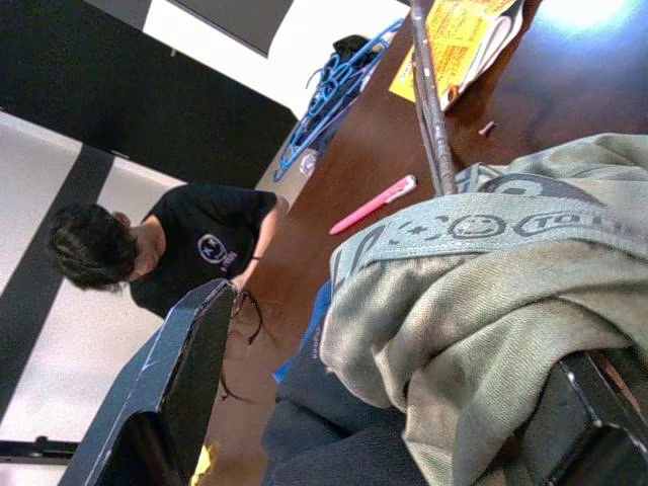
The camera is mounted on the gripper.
> Pick the farther one: the spot at (517, 143) or the spot at (327, 461).
The spot at (517, 143)
> Depth to the spot at (622, 327), please.
Roughly 7.6 centimetres
> Between the spot at (176, 412) and the spot at (358, 316), what's closest to the camera?
The spot at (176, 412)
> Work out how far the spot at (416, 368) is from the camera's viewpoint.
Roughly 9.7 centimetres
> Please report the distance between the lens and the spot at (596, 231).
Roughly 8.3 centimetres
